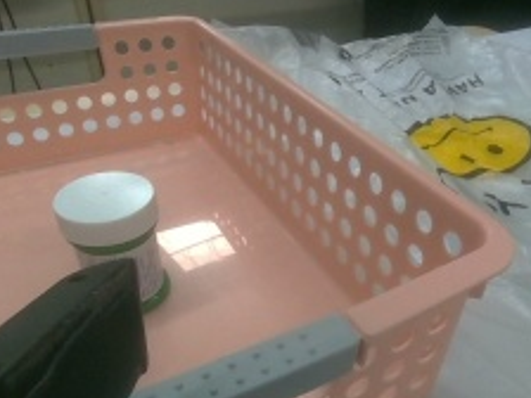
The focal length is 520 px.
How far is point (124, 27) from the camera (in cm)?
32.5
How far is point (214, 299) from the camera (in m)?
0.252
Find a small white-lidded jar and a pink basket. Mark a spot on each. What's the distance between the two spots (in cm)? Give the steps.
Small white-lidded jar: at (103, 204), depth ≈ 20.8 cm
Pink basket: at (309, 228), depth ≈ 26.9 cm
Difference across the image ≈ 8.2 cm
Depth difference = 26.9 − 20.8 = 6.1 cm
Straight-line distance = √(difference across the image² + depth difference²) = √(8.2² + 6.1²) = 10.2 cm
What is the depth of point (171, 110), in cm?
36.4
